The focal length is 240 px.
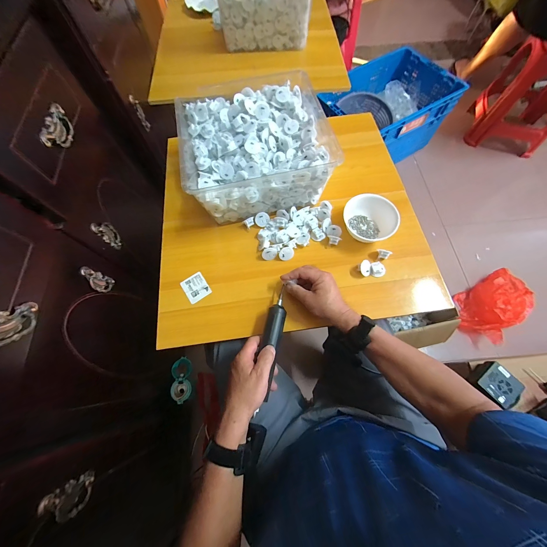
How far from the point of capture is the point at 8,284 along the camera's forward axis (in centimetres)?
32.3

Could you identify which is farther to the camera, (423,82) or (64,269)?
(423,82)

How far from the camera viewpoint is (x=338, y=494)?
0.875 feet

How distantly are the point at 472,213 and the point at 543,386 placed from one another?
31.85 inches

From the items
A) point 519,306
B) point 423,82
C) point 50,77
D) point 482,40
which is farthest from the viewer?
point 482,40

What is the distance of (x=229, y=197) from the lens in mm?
500

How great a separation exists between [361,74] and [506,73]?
67.2 cm

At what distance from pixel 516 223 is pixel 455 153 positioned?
1.405 ft

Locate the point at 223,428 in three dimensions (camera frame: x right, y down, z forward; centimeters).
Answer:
(-7.1, 21.9, 33.9)

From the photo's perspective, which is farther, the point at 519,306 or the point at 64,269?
the point at 519,306

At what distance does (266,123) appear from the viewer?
519mm

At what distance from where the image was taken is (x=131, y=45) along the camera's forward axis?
2.013 ft

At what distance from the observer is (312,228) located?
21.42 inches

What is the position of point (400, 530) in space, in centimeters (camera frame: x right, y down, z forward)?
(10.7, 21.7, 20.2)

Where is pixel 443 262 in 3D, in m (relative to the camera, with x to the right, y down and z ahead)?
(0.720, -0.048, 1.018)

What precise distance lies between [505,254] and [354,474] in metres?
1.158

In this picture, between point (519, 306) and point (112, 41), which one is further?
point (519, 306)

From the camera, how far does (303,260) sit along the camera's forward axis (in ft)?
1.751

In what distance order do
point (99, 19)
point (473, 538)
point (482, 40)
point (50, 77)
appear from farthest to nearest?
point (482, 40) → point (99, 19) → point (50, 77) → point (473, 538)

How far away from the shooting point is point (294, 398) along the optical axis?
53.7 centimetres

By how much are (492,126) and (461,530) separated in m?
1.522

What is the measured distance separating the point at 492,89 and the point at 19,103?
6.094ft

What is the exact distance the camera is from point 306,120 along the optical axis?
0.532 metres
